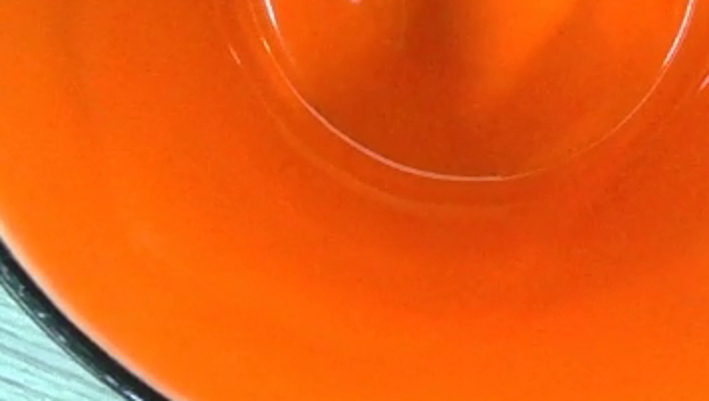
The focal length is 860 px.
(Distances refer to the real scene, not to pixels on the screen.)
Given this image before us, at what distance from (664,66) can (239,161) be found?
7.0cm

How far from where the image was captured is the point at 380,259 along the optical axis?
11.7 cm

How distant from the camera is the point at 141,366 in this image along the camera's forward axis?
0.261 feet

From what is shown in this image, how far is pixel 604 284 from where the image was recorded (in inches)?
3.91

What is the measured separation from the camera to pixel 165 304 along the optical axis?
0.088 meters

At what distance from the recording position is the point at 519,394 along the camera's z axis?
0.086 m

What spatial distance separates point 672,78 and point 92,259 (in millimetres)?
92

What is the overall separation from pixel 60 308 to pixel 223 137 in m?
0.044

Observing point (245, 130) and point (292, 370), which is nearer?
point (292, 370)

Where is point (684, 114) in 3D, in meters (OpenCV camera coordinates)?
(0.049, -0.013, 0.122)

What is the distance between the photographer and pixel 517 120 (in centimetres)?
14.7

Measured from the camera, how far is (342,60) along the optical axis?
0.483 ft

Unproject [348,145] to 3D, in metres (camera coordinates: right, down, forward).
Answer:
(0.000, -0.009, 0.146)

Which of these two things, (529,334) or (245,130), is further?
(245,130)

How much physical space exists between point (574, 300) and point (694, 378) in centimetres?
2.4

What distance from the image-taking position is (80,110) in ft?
0.312

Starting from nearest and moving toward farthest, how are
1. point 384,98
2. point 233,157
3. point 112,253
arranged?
point 112,253
point 233,157
point 384,98

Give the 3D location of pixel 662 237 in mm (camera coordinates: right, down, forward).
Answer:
(38, 4, 101)

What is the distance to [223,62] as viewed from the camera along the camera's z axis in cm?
12.9

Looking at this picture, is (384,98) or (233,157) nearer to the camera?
(233,157)

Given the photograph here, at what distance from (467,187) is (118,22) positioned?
6.3 cm

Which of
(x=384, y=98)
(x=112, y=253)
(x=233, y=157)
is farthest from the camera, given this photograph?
(x=384, y=98)

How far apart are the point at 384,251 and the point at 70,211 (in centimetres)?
4.6
